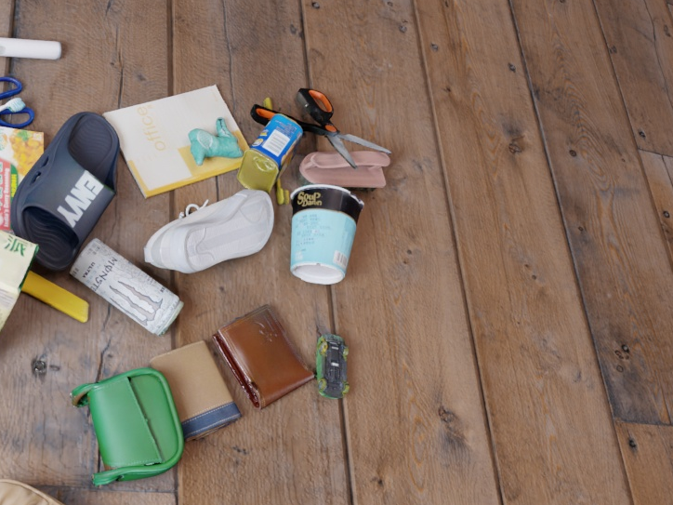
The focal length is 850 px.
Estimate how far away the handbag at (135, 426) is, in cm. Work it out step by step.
Opposite edges: (119, 373), (146, 478)
Physical span across the line of sight ≈ 13.0 cm
Span in pixels = √((146 - 119)² + (478 - 373)²) = 108 px
Depth = focal length · physical span / span in pixels = 850 · 13.0 / 108 = 102.3 cm
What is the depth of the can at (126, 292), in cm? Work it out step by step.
Opposite edges: (79, 254), (173, 322)
Physical span across the line of sight ≈ 15.1 cm
Span in pixels = √((173 - 79)² + (322 - 254)²) = 116 px
Depth = focal length · physical span / span in pixels = 850 · 15.1 / 116 = 110.6 cm
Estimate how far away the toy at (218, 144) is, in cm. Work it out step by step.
Opposite edges: (193, 158), (237, 139)
Physical span across the line of sight ≈ 7.2 cm
Span in pixels = √((237 - 193)² + (158 - 139)²) = 48 px
Depth = focal length · physical span / span in pixels = 850 · 7.2 / 48 = 127.5 cm
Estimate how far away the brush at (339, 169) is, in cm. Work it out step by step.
Opposite edges: (299, 165), (389, 165)
Physical span across the line of sight ≈ 14.0 cm
Span in pixels = 389 - 299 = 90 px
Depth = focal length · physical span / span in pixels = 850 · 14.0 / 90 = 132.2 cm
